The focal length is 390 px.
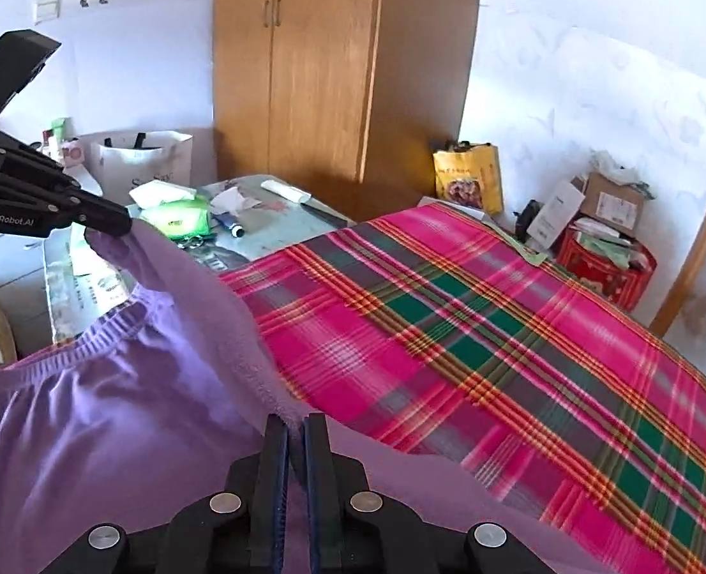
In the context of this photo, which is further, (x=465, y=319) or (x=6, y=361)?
(x=6, y=361)

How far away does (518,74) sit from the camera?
1145mm

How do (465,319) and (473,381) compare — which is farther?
(465,319)

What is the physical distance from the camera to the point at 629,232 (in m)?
0.968

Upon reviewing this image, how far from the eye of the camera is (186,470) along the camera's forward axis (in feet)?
0.699

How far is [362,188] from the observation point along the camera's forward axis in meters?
1.146

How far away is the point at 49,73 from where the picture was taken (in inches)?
35.41

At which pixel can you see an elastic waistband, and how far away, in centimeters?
(97, 336), 28.8 centimeters

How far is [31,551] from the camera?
0.134 m

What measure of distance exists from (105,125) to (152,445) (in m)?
1.429

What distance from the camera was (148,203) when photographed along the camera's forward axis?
25.83 inches

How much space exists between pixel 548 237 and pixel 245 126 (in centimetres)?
113.2

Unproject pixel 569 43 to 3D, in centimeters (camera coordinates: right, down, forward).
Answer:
(73.1, -80.0, 96.5)

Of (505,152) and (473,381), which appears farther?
(505,152)

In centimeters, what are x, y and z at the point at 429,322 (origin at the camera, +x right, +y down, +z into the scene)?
(7.6, 3.4, 38.4)

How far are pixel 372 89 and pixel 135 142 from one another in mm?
929

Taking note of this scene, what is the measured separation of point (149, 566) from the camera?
0.174 ft

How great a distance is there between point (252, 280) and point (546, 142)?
1.203 metres

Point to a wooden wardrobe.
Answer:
(340, 30)
